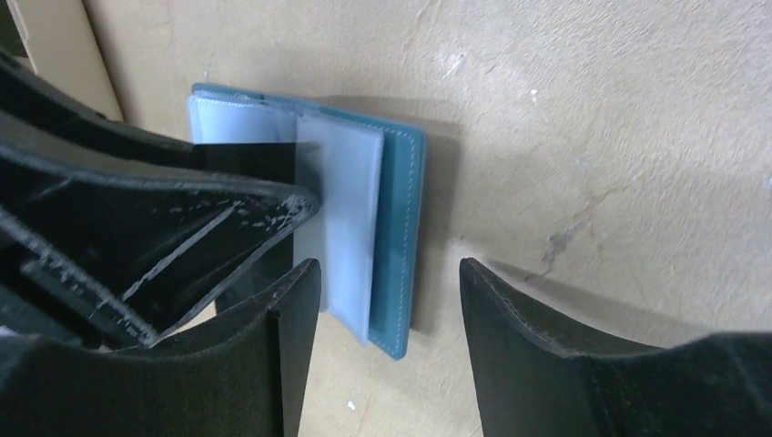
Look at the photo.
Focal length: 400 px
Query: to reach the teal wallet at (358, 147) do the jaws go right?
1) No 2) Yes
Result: 1
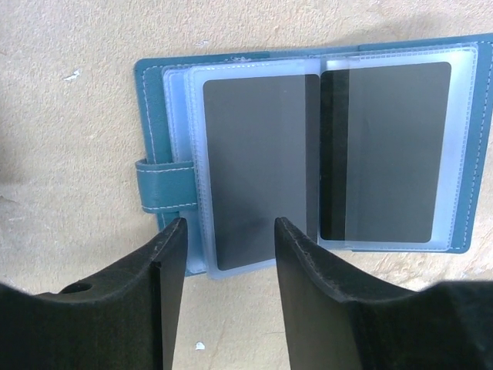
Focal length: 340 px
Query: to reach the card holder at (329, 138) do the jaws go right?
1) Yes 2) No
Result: 1
